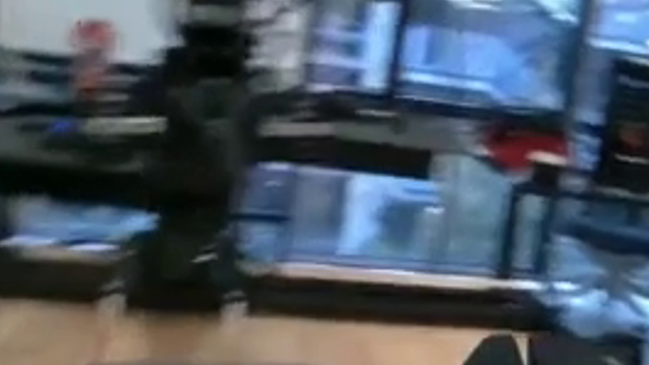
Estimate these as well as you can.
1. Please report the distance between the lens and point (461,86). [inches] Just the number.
143.4
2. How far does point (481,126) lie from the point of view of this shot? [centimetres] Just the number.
293.0
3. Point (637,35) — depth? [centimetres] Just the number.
369.9
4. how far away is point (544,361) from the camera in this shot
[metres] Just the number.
0.089
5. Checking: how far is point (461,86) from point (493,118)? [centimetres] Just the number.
66.0
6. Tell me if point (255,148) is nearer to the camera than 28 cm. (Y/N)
N.
